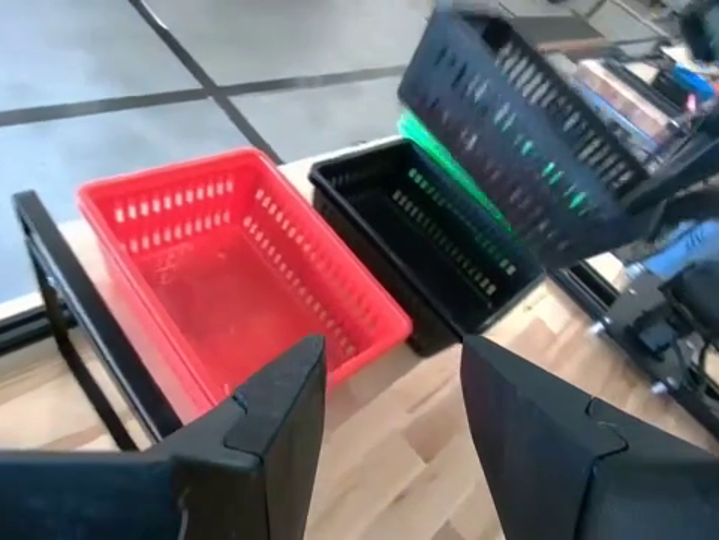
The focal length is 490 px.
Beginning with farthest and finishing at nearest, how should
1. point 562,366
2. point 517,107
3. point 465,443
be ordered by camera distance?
1. point 562,366
2. point 465,443
3. point 517,107

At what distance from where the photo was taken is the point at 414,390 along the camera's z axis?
1.649 feet

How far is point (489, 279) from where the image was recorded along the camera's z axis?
1.311ft

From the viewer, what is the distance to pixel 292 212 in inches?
12.01

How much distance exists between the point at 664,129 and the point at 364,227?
5.105 ft

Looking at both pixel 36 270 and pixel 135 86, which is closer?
pixel 36 270

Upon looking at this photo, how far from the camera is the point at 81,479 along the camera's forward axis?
34mm

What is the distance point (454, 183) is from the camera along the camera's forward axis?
394 millimetres

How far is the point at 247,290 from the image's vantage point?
316mm

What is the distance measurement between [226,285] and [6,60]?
2.096m

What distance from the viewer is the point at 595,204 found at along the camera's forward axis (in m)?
0.275

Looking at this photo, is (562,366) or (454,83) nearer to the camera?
(454,83)

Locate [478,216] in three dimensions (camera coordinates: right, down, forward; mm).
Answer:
(95, -42, 389)

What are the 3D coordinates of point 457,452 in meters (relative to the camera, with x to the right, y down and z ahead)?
(0.097, 0.180, 0.477)

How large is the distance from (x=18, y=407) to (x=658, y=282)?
84.9cm

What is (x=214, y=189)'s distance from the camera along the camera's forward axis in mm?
310

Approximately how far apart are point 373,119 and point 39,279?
237.5 centimetres

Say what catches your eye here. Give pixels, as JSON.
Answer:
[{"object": "black mesh basket", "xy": [423, 239]}, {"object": "red mesh basket", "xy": [235, 278]}]
